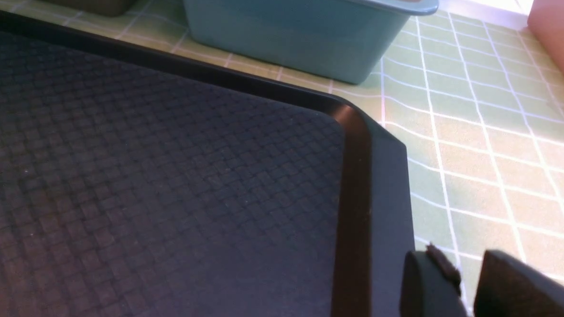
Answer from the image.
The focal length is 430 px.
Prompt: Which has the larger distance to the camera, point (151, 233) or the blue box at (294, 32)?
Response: The blue box at (294, 32).

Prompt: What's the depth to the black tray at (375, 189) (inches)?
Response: 9.8 in.

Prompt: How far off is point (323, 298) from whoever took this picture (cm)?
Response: 22.6 cm.

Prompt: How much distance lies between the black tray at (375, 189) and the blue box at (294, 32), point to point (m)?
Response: 0.168 m.

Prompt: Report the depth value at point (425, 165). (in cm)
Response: 32.8 cm.

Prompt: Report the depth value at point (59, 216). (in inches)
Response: 9.4 in.

